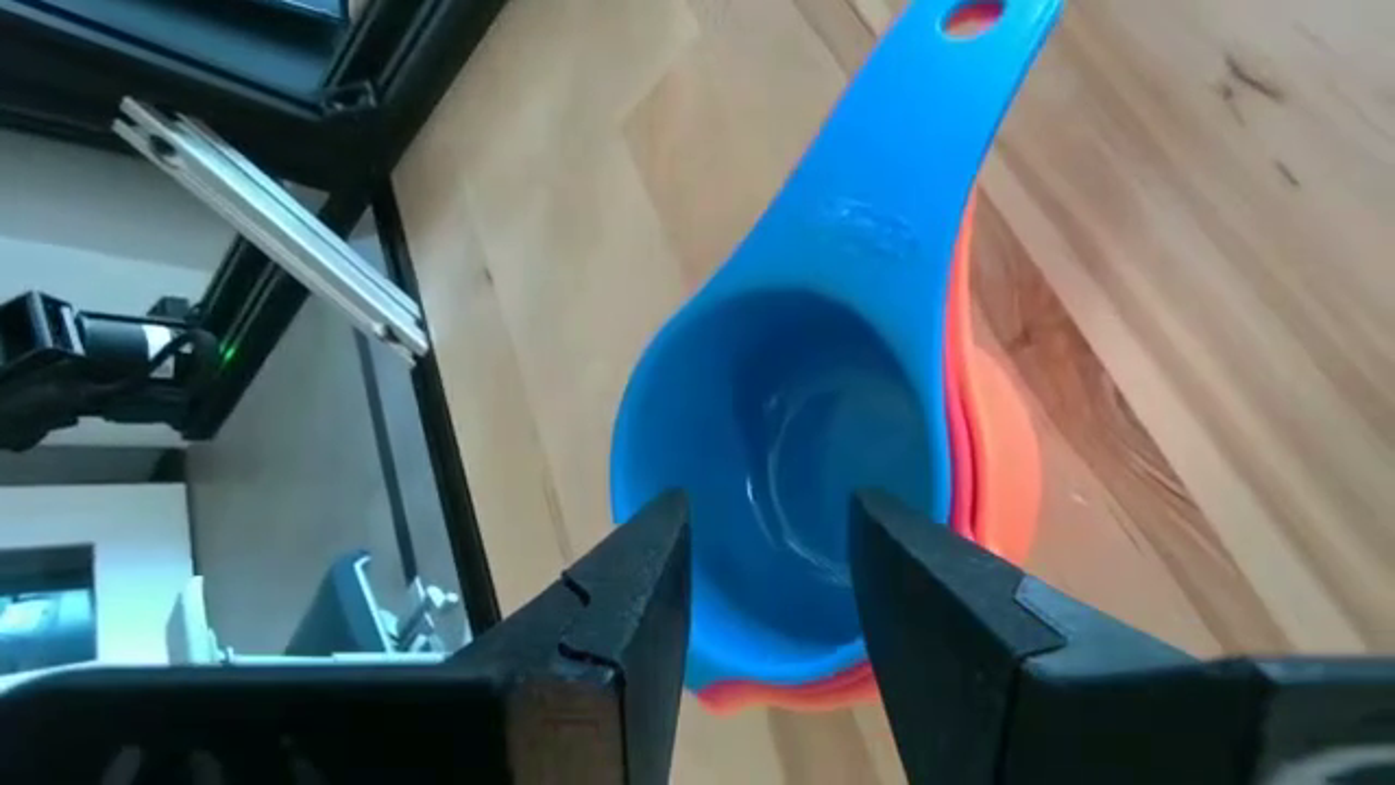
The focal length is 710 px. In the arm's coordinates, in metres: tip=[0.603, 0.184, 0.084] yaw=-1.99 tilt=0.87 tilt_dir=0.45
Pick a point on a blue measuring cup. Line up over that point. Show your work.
Blue measuring cup: at (796, 467)
Going straight down, the gripper lands at: (975, 510)
Error right in the picture ≈ -0.023 m
Error up in the picture ≈ 0.010 m
Picture right, in the arm's axes = (cos(yaw), sin(yaw)) = (cos(-1.99), sin(-1.99)) = (-0.407, -0.913)
Picture up, in the arm's axes = (-sin(yaw), cos(yaw)) = (0.913, -0.407)
Move = error right × picture right + error up × picture up = -0.023 × (-0.407, -0.913) + 0.010 × (0.913, -0.407) = (0.018, 0.017) m
New position = tip + move = (0.603, 0.184) + (0.018, 0.017) = (0.621, 0.201) m
Length of the move = √(0.018² + 0.017²) = 0.025 m
Already lined up (within 0.02 m)? 0.025 ≥ 0.02, so no
